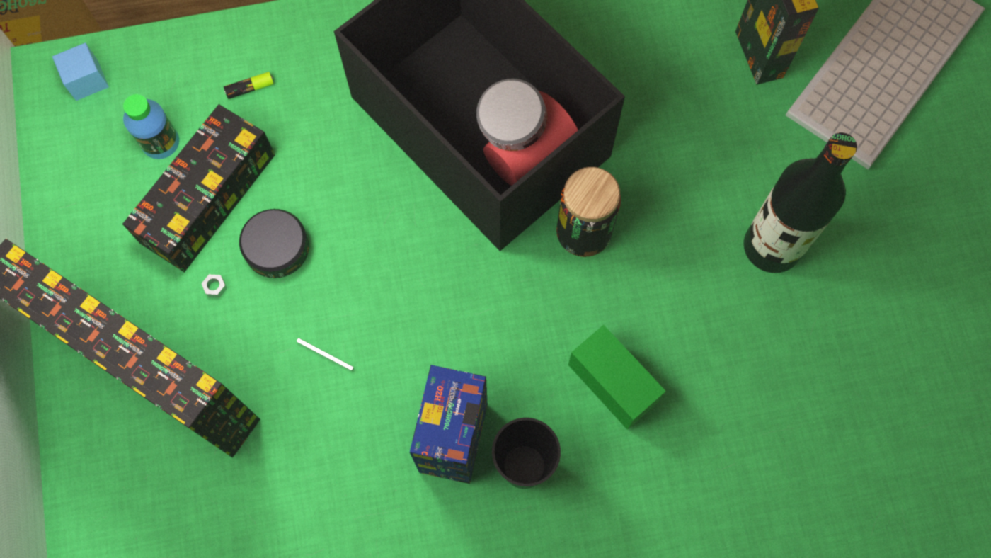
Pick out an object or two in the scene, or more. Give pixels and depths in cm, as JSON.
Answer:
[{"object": "block", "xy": [615, 377], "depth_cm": 129.2}, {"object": "cube", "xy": [80, 71], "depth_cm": 144.1}]

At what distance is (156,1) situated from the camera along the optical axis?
6.731 ft

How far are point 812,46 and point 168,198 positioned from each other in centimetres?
88.6

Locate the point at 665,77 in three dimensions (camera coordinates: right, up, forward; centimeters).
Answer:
(23.3, 27.5, 148.9)

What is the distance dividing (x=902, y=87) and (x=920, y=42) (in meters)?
0.076

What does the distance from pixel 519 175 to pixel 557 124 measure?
0.260 ft

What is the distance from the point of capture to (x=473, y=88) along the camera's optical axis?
4.857 ft

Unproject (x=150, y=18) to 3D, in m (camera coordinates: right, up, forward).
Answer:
(-0.665, 0.502, 2.098)

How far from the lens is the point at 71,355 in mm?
1368

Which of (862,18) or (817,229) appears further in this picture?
(862,18)

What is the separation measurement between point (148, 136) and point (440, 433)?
21.99 inches

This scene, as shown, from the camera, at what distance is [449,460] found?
1171 mm

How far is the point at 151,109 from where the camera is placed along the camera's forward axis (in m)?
1.375

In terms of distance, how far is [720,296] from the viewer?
1.390m

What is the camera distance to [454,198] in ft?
4.620

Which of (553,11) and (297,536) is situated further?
(553,11)

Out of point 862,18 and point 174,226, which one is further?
point 862,18

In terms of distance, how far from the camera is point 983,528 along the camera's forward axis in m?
1.299
